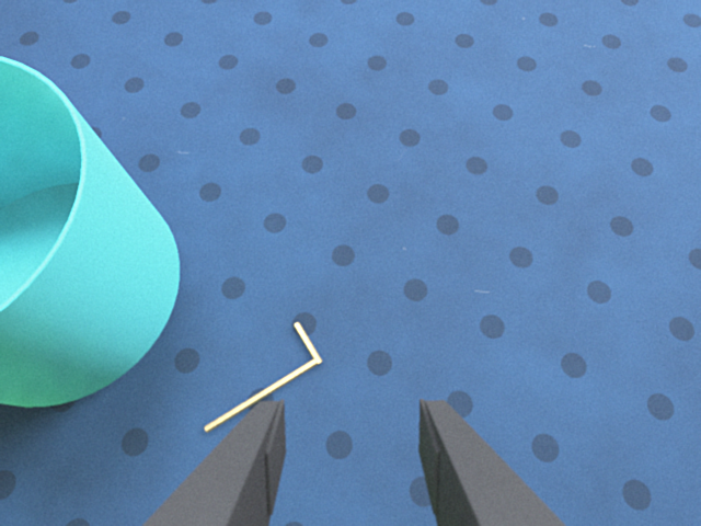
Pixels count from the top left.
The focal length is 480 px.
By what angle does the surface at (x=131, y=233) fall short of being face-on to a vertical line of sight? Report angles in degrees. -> 90°
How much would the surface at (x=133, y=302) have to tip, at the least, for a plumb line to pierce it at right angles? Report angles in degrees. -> 90°
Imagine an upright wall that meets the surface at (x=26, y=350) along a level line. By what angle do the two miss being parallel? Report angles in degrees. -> 0°
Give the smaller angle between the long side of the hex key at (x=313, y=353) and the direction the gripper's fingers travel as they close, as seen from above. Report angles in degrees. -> 32°
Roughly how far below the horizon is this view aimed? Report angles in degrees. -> 68°
